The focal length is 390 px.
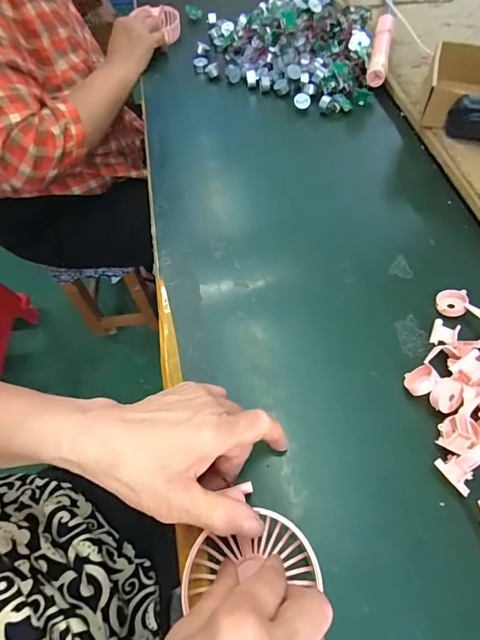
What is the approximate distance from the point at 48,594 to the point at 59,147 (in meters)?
0.517

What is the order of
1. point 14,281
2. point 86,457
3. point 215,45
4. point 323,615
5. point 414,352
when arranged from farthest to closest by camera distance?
point 14,281 → point 215,45 → point 414,352 → point 86,457 → point 323,615

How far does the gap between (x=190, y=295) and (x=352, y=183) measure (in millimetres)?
255

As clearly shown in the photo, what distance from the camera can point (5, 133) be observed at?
1.682 feet

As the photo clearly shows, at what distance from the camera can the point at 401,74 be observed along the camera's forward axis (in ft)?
1.857

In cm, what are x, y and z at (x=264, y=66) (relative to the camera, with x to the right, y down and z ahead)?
(4.0, -40.1, 59.0)

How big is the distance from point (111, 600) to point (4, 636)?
98 mm

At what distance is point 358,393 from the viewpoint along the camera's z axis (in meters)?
0.350

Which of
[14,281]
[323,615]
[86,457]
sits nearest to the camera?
[323,615]

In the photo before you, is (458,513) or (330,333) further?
(330,333)

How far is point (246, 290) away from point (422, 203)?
25.3cm

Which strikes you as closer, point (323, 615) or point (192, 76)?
point (323, 615)

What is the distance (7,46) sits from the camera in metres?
0.502

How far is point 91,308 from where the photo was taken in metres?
1.105

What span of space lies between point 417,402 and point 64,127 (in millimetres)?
572

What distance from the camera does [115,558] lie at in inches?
14.79

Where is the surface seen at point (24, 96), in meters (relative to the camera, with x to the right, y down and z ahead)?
(-0.288, -0.301, 0.523)

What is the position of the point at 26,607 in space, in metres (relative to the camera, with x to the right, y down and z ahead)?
(-0.139, 0.188, 0.273)

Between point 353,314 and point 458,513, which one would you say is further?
point 353,314

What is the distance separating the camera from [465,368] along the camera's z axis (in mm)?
326

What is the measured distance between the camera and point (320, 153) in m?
0.507

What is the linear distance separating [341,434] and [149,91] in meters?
0.571

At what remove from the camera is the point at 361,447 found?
0.328m
